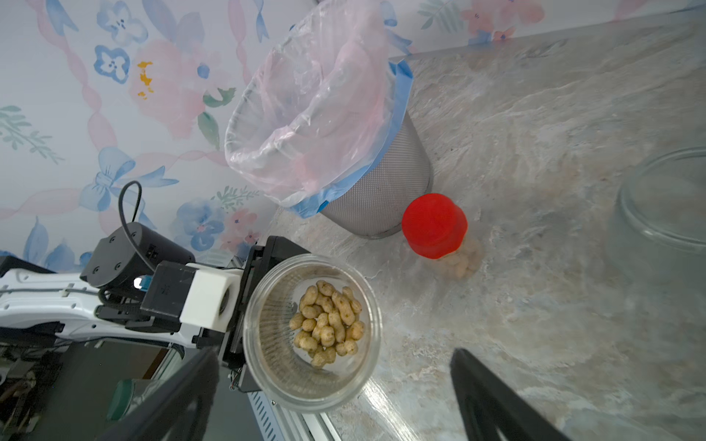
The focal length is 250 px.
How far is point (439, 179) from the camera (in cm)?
45.6
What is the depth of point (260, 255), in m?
0.237
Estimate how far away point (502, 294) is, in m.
0.325
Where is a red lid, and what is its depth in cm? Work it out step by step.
Location: (435, 224)
Opposite edges: (419, 197), (449, 252)
Apparent size = √((449 − 419)² + (252 − 197)²) = 63 px
Actual size ≈ 7.1 cm
Distance from the camera = focal length × actual size / apparent size = 250 × 7.1 / 63 = 28.2 cm
